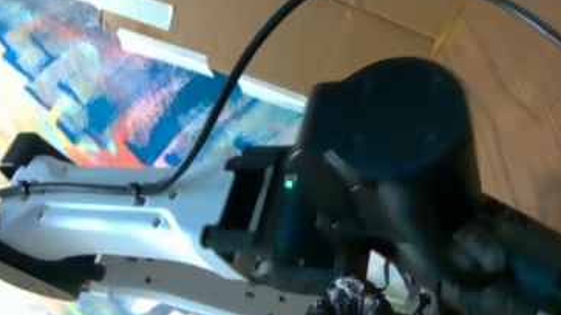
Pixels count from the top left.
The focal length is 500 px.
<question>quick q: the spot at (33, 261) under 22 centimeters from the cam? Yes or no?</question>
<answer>No.</answer>
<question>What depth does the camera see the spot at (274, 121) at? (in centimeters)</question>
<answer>108.2 centimeters.</answer>
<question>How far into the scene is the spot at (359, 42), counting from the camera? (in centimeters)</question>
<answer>94.1 centimeters.</answer>
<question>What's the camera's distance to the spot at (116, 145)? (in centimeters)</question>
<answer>113.8 centimeters.</answer>
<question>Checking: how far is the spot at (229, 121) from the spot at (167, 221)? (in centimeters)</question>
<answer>81.4 centimeters.</answer>
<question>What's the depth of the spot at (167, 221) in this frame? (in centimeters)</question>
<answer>29.2 centimeters.</answer>
